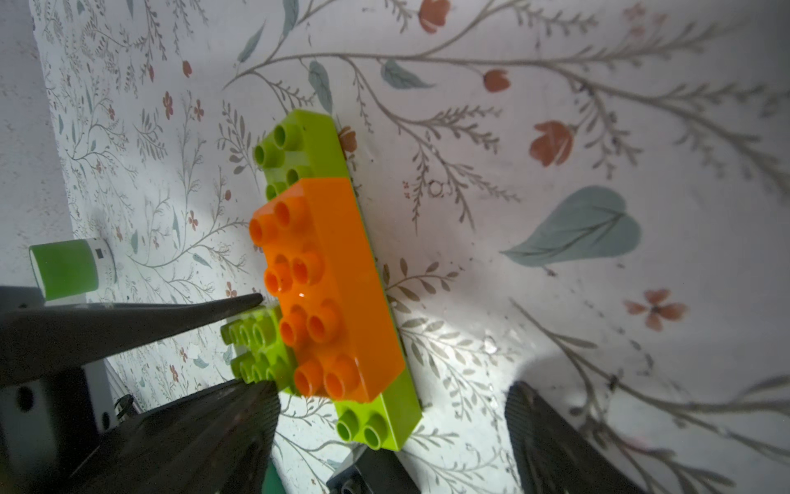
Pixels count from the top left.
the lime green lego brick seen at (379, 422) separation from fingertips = 1.9 centimeters
